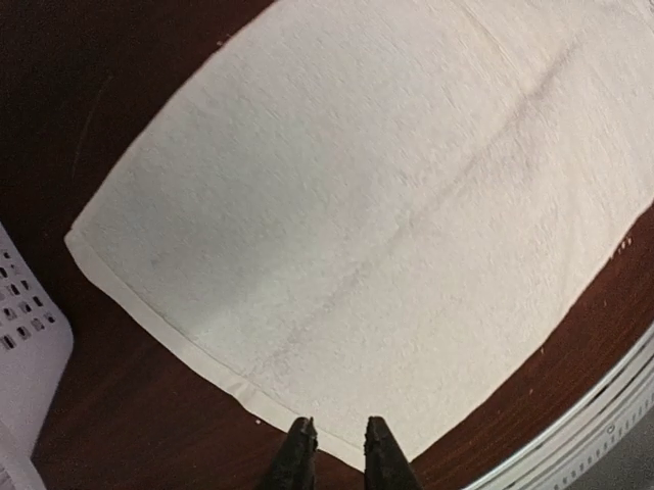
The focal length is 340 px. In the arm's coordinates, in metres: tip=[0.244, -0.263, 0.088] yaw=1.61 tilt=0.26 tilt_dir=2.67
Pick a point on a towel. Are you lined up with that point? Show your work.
Towel: pixel (378, 198)
Spot straight below the gripper: (318, 328)
Offset right in the image ~ 0.029 m
Offset up in the image ~ 0.065 m
Image right, in the arm's axes = (cos(yaw), sin(yaw)) = (cos(1.61), sin(1.61)) = (-0.039, 0.999)
Image up, in the arm's axes = (-sin(yaw), cos(yaw)) = (-0.999, -0.039)
Move = offset right * image right + offset up * image up = 0.029 * (-0.039, 0.999) + 0.065 * (-0.999, -0.039) = (-0.066, 0.026) m
Target = tip + move = (0.244, -0.263) + (-0.066, 0.026) = (0.178, -0.237) m
Length of the move = sqrt((-0.066)**2 + 0.026**2) = 0.071 m
Lined up (within 0.02 m)? 0.071 >= 0.02, so no
